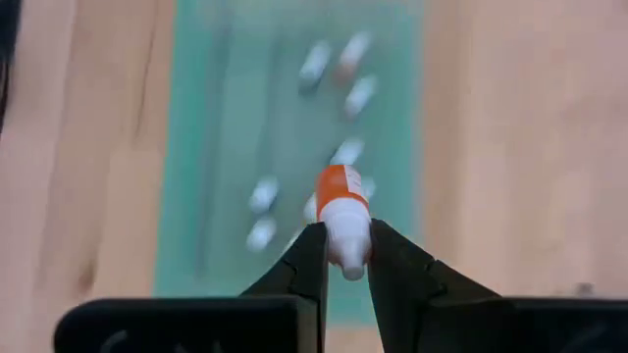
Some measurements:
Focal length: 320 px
The depth of the spot at (363, 241) is 3.3in.
The spot at (559, 102) sits deeper in the scene than the spot at (105, 158), by 1.9in.
Between the spot at (611, 29) and the spot at (118, 82), the nearer to the camera turns out to be the spot at (118, 82).
In this image, the depth of the spot at (31, 150) is roughly 10.4in.
The camera sees the spot at (38, 196) at a depth of 10.3in.
